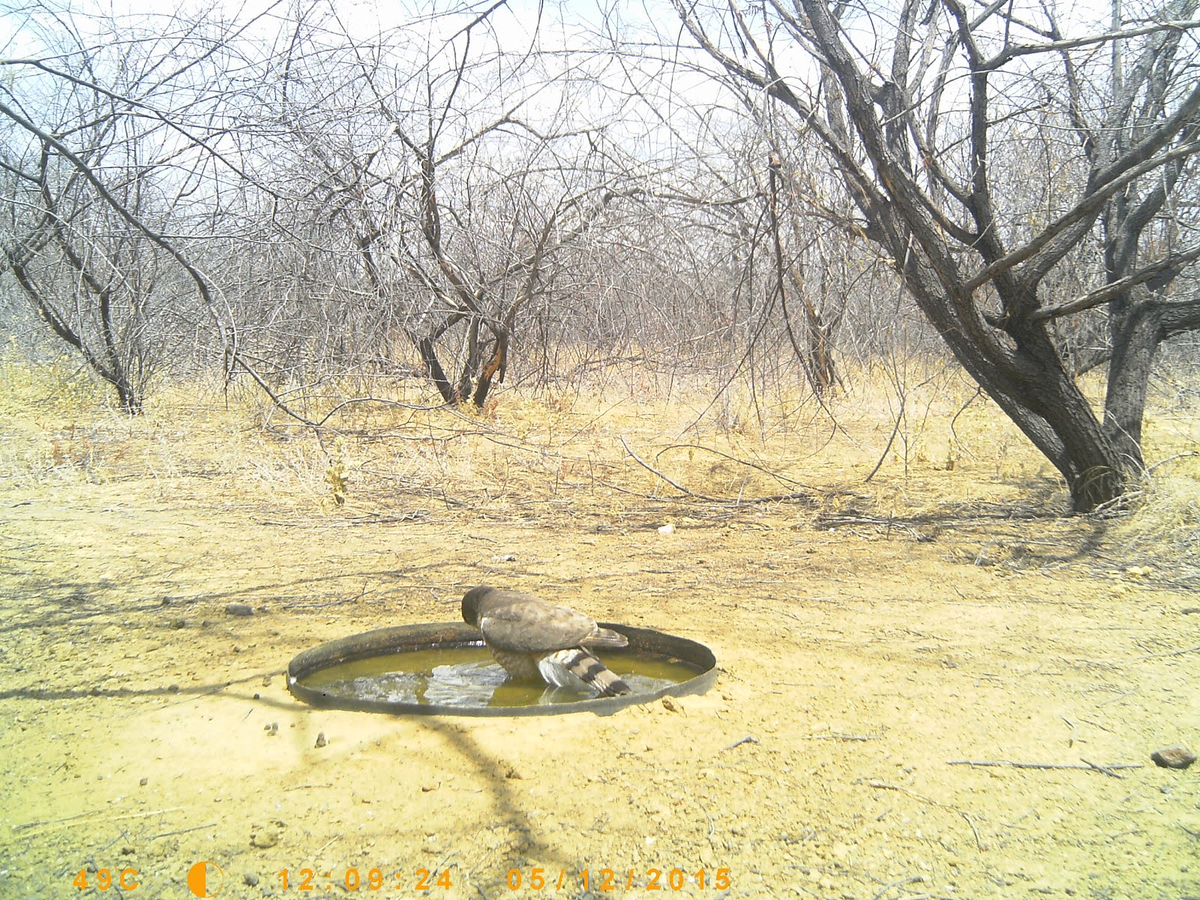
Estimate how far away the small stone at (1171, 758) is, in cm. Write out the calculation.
Opposite edges: (1150, 757), (1197, 757)
Real span ≈ 12.7 cm
Apparent span = 1197 − 1150 = 47 px
Focal length ≈ 940 px
Distance from the camera = focal length × real span / apparent span = 940 × 12.7 / 47 = 254.0 cm
